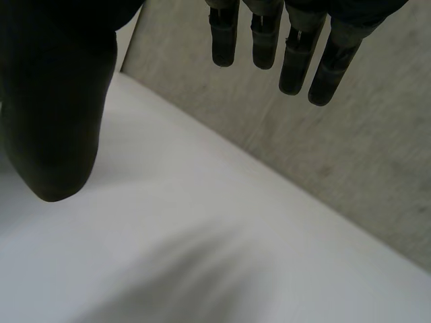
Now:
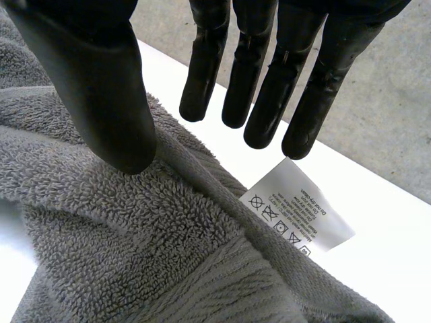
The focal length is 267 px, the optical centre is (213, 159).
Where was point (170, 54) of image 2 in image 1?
[187, 110]
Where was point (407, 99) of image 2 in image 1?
[400, 172]
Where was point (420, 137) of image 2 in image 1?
[413, 206]
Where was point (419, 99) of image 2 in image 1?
[410, 173]
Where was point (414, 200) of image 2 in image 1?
[409, 265]
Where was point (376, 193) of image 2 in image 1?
[374, 256]
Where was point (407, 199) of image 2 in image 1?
[403, 264]
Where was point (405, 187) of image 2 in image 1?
[401, 252]
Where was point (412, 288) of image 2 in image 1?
out of view
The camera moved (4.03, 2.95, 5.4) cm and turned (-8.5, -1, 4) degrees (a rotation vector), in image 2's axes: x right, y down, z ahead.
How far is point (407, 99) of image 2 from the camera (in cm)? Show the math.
Same point in image 1: (400, 172)
Lens distortion: small
Corrected for the turn = (400, 172) rotated by (8.5, 1, -4) degrees = (408, 119)
Parallax in y = 119 - 99 = 20 px
Pixels from centre = 119 - 159 = -40 px
Depth = (focal length · move down - pixels from centre · move ahead) / parallax = (267 · 2.95 - (-40) · 5.4) / 20 = (787.65 - (-216)) / 20 = 1003.65 / 20 = 50.2 cm
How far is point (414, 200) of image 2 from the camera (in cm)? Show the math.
Same point in image 1: (409, 265)
Lens distortion: small
Corrected for the turn = (409, 265) rotated by (8.5, 1, -4) degrees = (413, 209)
Parallax in y = 209 - 200 = 9 px, too small to triangulate
Estimated depth ≈ 50.9 cm
